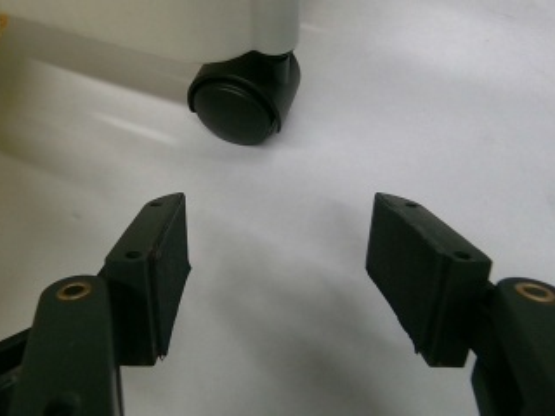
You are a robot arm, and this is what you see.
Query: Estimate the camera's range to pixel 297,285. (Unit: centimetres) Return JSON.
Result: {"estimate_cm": 12.3}
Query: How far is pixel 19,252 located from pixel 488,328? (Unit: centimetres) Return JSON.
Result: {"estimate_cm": 14.0}
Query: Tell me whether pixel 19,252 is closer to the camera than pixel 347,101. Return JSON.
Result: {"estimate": true}
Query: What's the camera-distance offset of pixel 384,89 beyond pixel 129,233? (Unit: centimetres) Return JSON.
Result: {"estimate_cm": 8.8}
